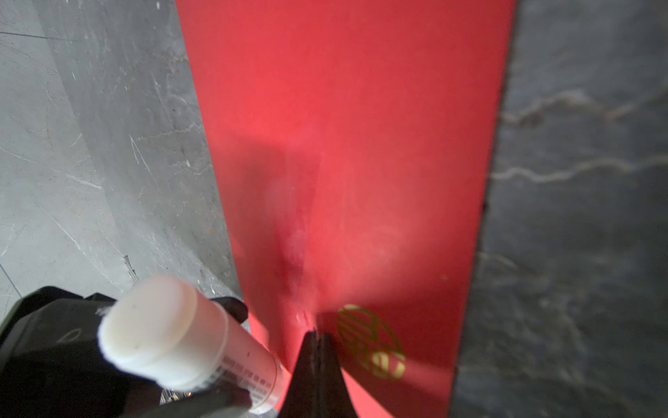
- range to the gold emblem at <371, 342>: 7.7 centimeters.
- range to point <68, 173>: 48.6 centimeters.
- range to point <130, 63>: 15.0 centimeters.
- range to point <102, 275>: 58.2 centimeters.
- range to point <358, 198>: 6.3 centimeters.
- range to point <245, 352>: 8.8 centimeters.
